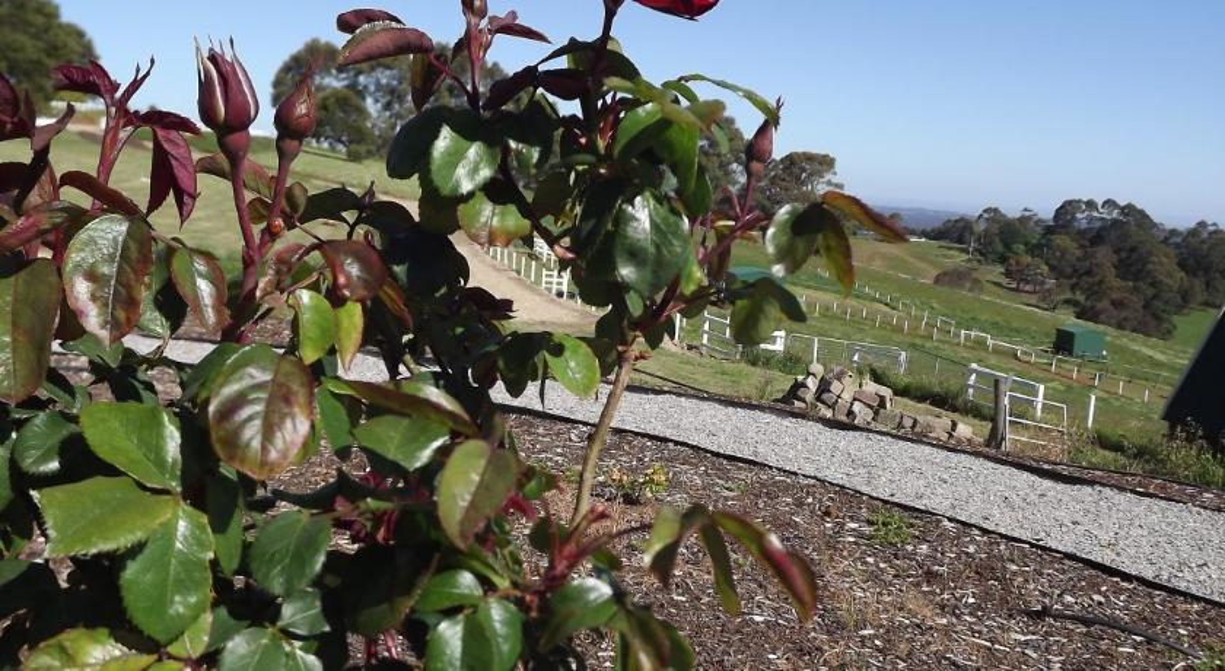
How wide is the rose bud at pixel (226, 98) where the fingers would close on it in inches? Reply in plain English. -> Something like 0.9 in.
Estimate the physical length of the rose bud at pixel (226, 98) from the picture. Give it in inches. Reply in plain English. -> My estimate is 1.9 in.
